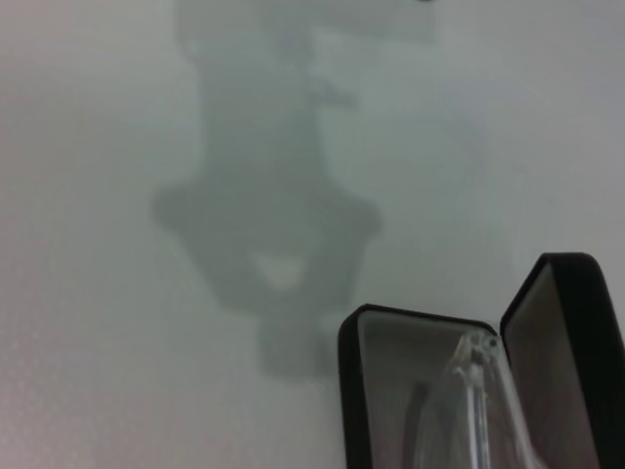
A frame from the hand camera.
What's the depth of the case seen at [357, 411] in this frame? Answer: That's 23.2 cm.
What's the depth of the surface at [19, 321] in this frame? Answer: That's 20.4 cm.
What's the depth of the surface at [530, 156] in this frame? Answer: That's 35.8 cm.
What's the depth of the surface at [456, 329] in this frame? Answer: That's 26.2 cm.
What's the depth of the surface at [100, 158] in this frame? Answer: That's 24.4 cm.
